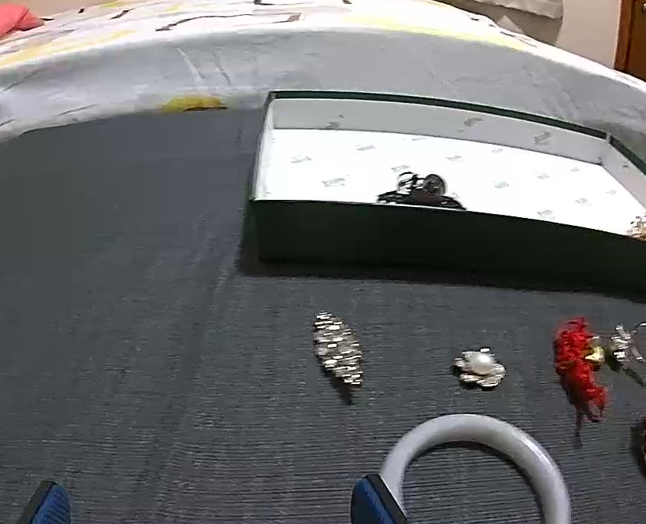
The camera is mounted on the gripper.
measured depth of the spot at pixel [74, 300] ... 217 millimeters.
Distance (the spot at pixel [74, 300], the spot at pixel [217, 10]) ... 838 millimeters.
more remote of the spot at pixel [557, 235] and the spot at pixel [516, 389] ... The spot at pixel [557, 235].
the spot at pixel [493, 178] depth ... 358 millimeters.
